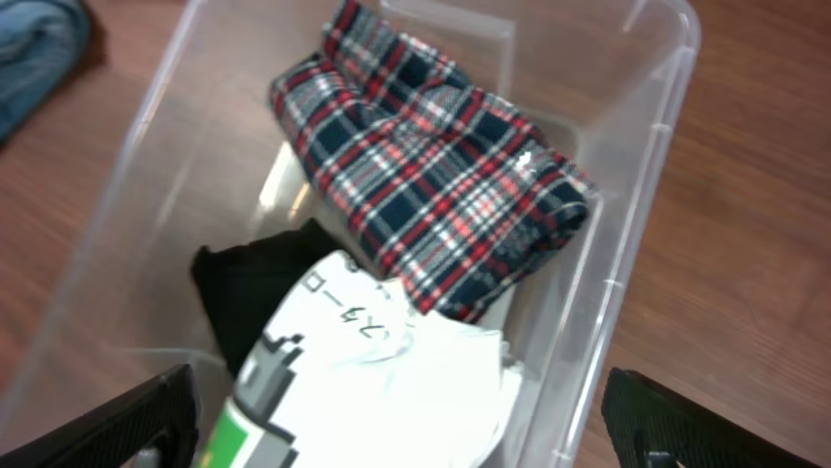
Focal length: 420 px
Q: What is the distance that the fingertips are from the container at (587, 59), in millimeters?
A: 254 millimeters.
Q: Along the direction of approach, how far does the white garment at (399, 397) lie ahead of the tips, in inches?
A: 4 inches.
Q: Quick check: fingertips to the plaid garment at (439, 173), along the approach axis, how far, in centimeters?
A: 20 centimeters.
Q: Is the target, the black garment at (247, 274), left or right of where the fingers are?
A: Left.
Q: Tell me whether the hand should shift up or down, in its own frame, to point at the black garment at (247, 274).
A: Down.
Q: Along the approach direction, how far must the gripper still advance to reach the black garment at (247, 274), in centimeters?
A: 16 centimeters.
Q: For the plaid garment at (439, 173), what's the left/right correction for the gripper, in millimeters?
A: Right: 17 millimeters.
